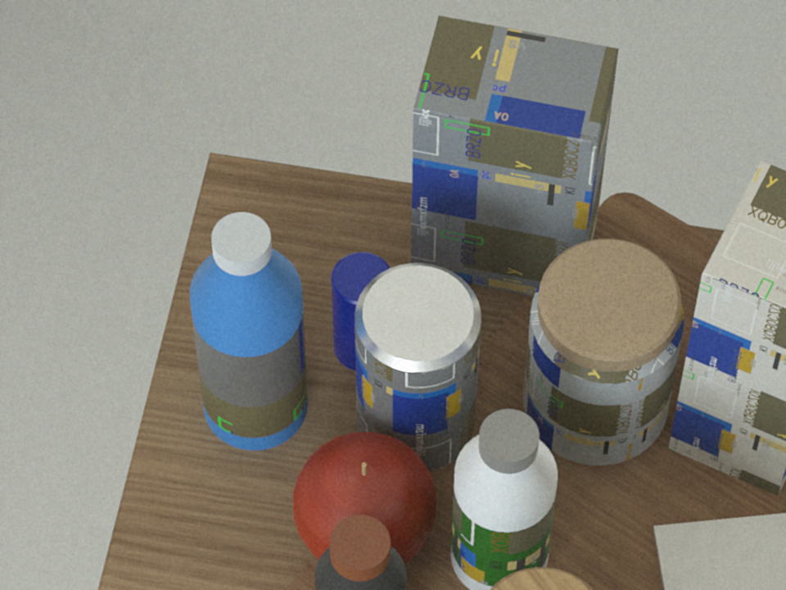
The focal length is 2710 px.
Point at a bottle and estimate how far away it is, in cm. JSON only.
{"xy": [250, 337], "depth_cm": 140.2}
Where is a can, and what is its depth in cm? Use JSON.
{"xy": [418, 360], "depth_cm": 139.7}
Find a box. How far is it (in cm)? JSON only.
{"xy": [508, 151], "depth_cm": 143.7}
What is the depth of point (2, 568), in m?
2.443
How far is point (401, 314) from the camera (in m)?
1.411
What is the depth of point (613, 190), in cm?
265.1
